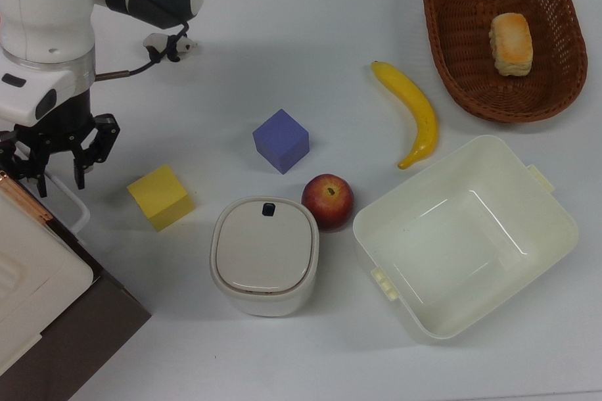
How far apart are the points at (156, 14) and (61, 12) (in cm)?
9.7
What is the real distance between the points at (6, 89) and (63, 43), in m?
0.067
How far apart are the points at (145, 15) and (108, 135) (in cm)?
17.4
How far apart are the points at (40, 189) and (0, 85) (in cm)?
19.9
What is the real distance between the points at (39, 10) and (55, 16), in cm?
1.4
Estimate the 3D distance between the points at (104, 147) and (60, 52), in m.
0.182
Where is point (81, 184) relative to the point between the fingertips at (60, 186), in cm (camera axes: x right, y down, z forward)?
2.6, -0.2, 0.1
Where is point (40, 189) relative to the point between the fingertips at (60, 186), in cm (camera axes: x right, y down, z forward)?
-1.1, 0.3, -3.0
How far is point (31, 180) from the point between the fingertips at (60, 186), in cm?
4.5
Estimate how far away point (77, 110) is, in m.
0.629
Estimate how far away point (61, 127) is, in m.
0.631
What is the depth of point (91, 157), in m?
0.725
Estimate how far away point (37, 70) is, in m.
0.563
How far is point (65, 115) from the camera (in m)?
0.622
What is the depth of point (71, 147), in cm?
68.3
